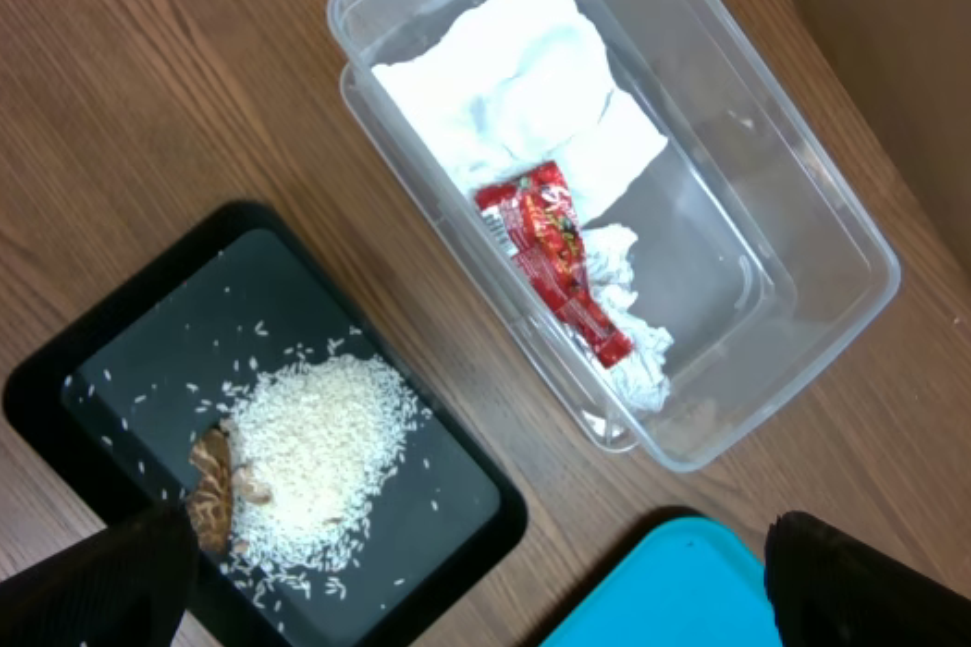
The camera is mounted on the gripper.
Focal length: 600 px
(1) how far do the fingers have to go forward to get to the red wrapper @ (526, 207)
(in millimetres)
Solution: ~300 mm.
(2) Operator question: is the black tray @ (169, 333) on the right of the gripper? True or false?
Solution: False.
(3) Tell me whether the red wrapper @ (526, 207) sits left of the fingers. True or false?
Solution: False.
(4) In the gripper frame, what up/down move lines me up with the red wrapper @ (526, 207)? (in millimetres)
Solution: Down 28 mm.
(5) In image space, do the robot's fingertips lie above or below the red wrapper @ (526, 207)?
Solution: Below.
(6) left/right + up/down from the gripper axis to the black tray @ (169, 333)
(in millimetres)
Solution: Left 200 mm, then down 99 mm.
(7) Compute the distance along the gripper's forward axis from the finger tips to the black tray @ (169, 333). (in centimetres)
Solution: ~26.5 cm.
